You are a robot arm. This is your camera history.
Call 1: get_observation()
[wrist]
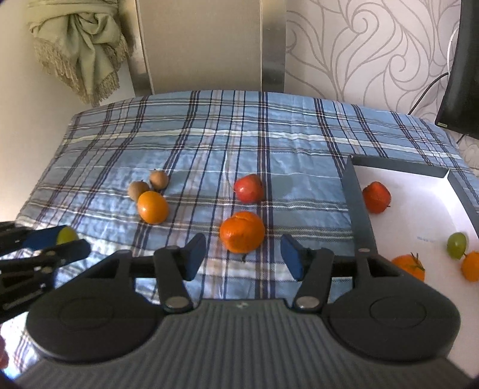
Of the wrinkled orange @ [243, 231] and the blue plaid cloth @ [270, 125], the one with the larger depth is the blue plaid cloth.
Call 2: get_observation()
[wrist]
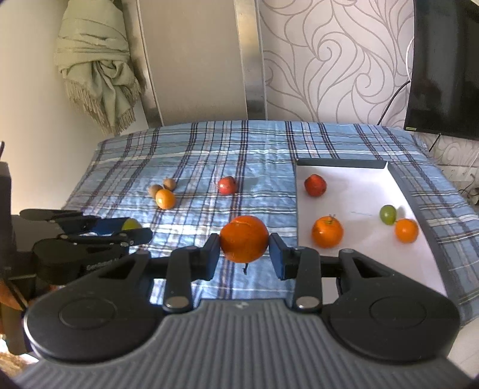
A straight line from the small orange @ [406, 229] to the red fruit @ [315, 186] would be 152 mm long.
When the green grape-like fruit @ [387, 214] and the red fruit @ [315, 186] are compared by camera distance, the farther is the red fruit.
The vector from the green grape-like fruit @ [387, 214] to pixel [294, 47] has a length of 523 mm.
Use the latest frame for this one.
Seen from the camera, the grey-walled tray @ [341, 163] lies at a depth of 351 mm.
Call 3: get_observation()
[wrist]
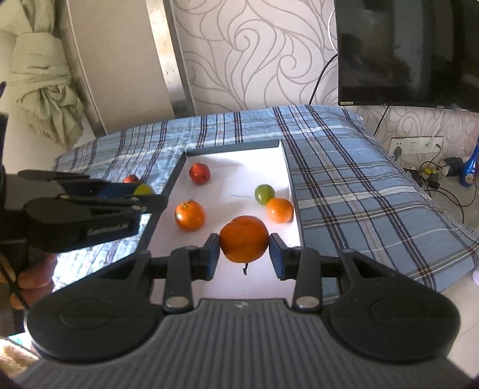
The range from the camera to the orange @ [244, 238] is 132 mm.
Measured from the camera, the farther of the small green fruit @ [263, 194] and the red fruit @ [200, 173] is the red fruit.
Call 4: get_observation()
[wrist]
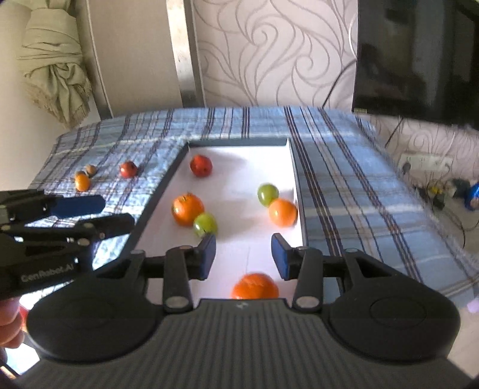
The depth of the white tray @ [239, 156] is 361 mm.
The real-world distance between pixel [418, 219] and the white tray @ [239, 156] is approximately 292 mm.
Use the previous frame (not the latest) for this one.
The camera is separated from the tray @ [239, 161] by 382 mm.
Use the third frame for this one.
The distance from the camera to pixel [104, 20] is 437 mm.
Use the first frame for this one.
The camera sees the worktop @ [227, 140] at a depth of 329 mm.
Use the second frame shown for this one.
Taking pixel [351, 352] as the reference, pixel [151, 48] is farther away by 498 mm.
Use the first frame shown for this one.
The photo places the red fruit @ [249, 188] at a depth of 226 mm.
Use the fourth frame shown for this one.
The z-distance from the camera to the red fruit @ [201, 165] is 328 mm.
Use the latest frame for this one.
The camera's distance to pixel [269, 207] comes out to 250 mm.
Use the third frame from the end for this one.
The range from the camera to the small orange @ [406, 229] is 224 mm.
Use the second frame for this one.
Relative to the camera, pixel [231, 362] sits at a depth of 36 mm.
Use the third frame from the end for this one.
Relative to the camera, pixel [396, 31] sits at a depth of 436 mm.
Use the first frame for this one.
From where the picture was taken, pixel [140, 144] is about 335 mm away.
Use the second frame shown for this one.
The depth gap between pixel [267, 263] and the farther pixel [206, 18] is 226 mm.
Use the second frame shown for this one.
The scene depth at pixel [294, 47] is 543 mm.
